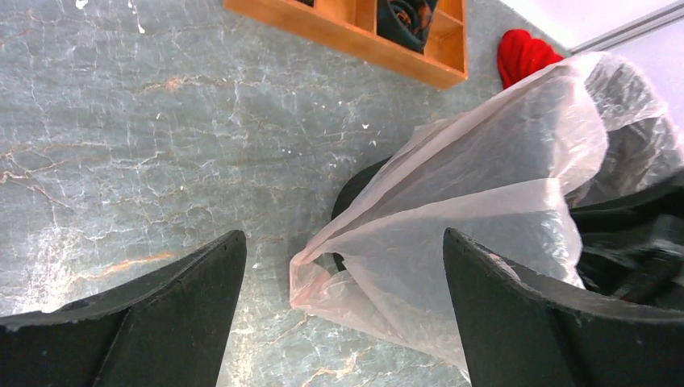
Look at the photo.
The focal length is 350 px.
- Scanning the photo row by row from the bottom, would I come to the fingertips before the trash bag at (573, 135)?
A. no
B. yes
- B
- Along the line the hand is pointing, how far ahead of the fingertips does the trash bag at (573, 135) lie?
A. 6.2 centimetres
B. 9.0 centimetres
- A
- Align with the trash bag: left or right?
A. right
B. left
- A
